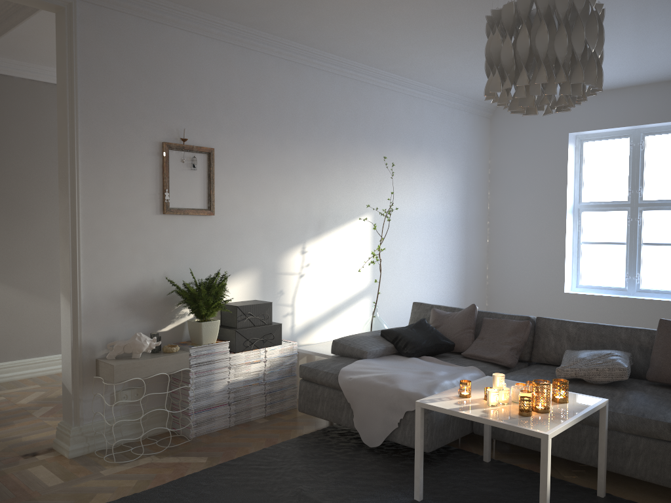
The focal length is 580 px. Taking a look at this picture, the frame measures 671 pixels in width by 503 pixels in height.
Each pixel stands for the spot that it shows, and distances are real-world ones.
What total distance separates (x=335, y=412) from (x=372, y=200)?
2.24m

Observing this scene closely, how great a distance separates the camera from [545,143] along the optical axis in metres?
6.38

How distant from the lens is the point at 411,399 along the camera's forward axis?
3324mm

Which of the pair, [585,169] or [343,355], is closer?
[343,355]

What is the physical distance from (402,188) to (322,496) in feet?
11.2

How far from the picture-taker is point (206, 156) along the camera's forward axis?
13.2 feet

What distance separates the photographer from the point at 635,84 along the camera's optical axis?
565 cm

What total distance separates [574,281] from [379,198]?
2.58 metres

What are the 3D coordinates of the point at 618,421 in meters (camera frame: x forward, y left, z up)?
(2.98, -1.45, -0.83)

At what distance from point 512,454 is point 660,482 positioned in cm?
84

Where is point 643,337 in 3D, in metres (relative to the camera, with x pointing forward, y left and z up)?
(3.67, -1.94, -0.49)

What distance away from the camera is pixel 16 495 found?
292cm

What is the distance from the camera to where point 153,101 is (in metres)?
3.73

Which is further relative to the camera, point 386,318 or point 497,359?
point 386,318

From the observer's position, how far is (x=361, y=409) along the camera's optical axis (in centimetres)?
356

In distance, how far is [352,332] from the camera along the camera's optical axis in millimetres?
5224

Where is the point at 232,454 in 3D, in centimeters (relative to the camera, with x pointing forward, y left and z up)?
(347, 61, -116)

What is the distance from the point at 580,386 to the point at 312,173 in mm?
2581

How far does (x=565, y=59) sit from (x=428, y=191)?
4291 millimetres

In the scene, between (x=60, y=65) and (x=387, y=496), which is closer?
(x=387, y=496)

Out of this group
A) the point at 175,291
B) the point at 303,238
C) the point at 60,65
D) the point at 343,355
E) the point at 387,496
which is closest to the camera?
the point at 387,496

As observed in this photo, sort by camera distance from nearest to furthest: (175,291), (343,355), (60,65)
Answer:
(60,65) < (175,291) < (343,355)

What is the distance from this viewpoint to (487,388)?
2.93 metres
